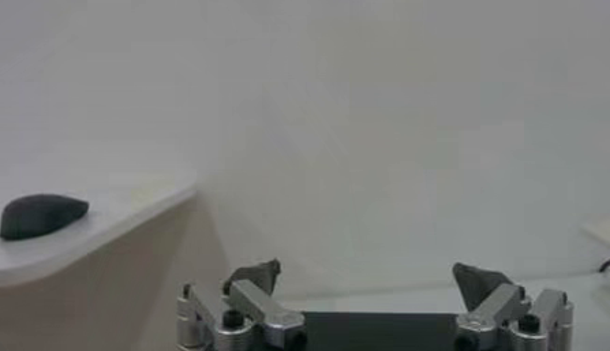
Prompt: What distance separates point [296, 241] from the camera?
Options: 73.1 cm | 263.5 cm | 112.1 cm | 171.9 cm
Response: 73.1 cm

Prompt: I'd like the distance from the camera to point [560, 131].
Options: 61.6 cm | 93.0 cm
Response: 61.6 cm

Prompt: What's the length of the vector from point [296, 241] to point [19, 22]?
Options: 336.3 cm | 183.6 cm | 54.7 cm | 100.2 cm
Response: 54.7 cm

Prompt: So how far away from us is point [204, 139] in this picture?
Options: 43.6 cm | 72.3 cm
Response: 72.3 cm

